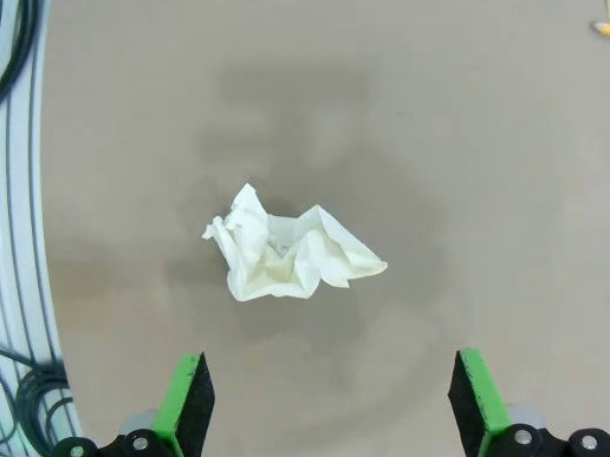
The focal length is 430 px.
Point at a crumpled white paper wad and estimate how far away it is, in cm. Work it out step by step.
Location: (290, 254)
Edges: (250, 300), (326, 212)
Span in pixels = √((326 − 250)² + (300 − 212)²) = 116 px
Real span ≈ 6.0 cm
Distance = focal length × real span ÷ span in pixels = 430 × 6.0 ÷ 116 = 22.2 cm
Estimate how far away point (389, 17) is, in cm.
21.1
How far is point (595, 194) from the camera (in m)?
0.25
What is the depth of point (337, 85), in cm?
21.6
